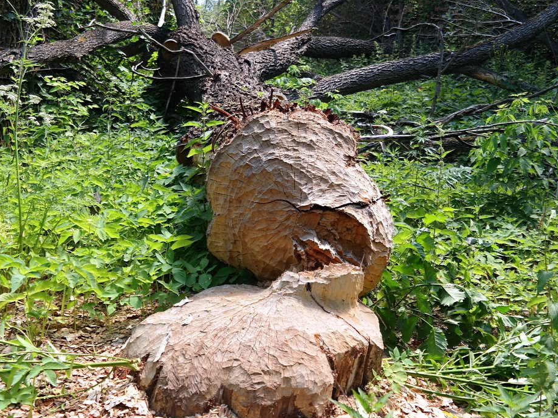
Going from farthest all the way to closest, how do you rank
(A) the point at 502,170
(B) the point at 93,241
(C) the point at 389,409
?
(A) the point at 502,170, (B) the point at 93,241, (C) the point at 389,409

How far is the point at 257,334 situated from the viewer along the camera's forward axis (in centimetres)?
183

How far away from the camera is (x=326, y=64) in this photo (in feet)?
31.2

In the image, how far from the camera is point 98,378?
1.93m

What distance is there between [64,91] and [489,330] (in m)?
5.41

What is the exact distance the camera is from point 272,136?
7.94 feet

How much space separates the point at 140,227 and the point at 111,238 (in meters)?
0.20

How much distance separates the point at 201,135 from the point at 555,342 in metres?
2.45

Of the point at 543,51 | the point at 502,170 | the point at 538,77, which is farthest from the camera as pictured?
the point at 543,51

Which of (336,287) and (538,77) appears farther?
(538,77)

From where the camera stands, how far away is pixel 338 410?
1.79 m

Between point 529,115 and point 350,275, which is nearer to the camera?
point 350,275

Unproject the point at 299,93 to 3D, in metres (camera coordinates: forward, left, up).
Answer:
(4.88, -0.21, 1.23)

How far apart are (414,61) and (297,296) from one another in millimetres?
5725

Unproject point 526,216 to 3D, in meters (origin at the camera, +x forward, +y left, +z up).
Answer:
(3.52, -1.84, -0.05)

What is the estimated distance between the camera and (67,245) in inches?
103

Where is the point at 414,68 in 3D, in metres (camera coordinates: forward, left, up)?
(6.82, -1.97, 2.06)

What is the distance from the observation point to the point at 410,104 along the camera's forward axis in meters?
6.36

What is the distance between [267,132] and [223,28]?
8418 mm

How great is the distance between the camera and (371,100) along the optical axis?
22.1 feet

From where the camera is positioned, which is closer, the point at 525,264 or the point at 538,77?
the point at 525,264

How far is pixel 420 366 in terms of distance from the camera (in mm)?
2155

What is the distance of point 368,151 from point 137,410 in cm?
309
